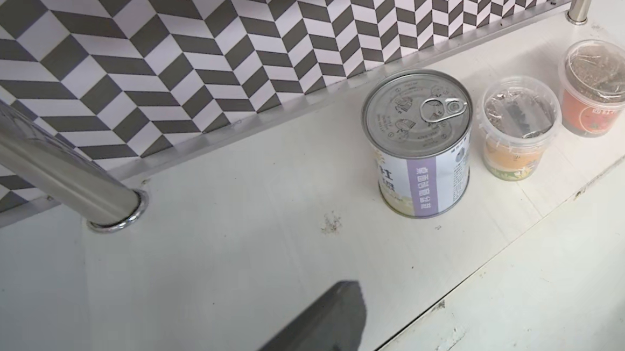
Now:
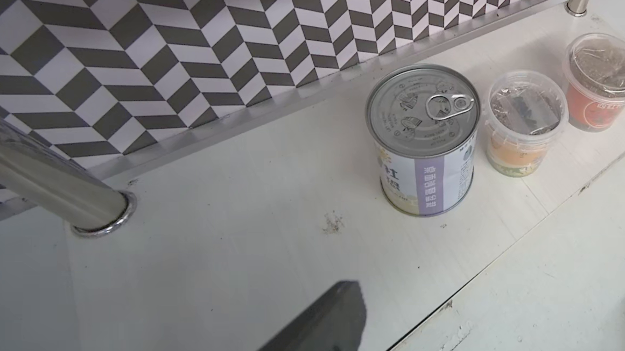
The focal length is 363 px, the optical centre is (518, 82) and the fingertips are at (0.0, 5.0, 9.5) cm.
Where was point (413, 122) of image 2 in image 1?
[407, 124]
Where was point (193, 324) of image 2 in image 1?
[196, 319]
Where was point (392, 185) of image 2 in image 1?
[387, 186]
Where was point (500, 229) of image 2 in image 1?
[494, 232]
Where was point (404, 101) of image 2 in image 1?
[399, 104]
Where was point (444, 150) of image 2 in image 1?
[435, 151]
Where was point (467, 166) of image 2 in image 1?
[460, 168]
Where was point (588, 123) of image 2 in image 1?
[584, 129]
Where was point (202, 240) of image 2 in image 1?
[208, 237]
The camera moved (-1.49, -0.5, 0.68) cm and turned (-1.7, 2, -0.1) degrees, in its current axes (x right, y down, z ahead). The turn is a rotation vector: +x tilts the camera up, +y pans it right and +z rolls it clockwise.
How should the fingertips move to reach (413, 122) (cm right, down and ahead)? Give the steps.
Match in image 1: (407, 124)
Lens distortion: small
Without the rotation = (407, 124) rotated by (1.7, -2, 0.1) degrees = (393, 113)
Parallax in x = 393 − 413 = -20 px
Pixels from centre = 393 − 518 = -125 px
Depth = (focal length × move right − pixels from centre × move ahead) ÷ parallax = (363 × (-1.49) − (-125) × 0.68) ÷ (-20) = (-540.87 − (-85)) ÷ (-20) = -455.87 ÷ (-20) = 22.8 cm
Right of the camera = (x − centre x) × depth ÷ focal length = (413 − 518) × 22.8 ÷ 363 = -6.6 cm
Down from the camera = (y − centre y) × depth ÷ focal length = (122 − 82) × 22.8 ÷ 363 = 2.5 cm
Offset = (right, down, depth) − fingertips = (-6.6, 2.5, 22.8) − (0.0, 5.0, 9.5) = (-6.6, -2.5, 13.3) cm
Between the fingers? no
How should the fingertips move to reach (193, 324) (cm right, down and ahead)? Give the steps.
Match in image 1: (196, 319)
Lens distortion: small
Without the rotation = (196, 319) rotated by (1.7, -2, 0.1) degrees = (179, 311)
Parallax in x = 179 − 193 = -14 px
Pixels from centre = 179 − 518 = -339 px
Depth = (focal length × move right − pixels from centre × move ahead) ÷ parallax = (363 × (-1.49) − (-339) × 0.68) ÷ (-14) = (-540.87 − (-230.52)) ÷ (-14) = -310.35 ÷ (-14) = 22.2 cm
Right of the camera ≈ -20.1 cm
Down from the camera ≈ 13.9 cm
Offset = (right, down, depth) − fingertips = (-20.1, 13.9, 22.2) − (0.0, 5.0, 9.5) = (-20.1, 8.9, 12.7) cm
Between the fingers? no
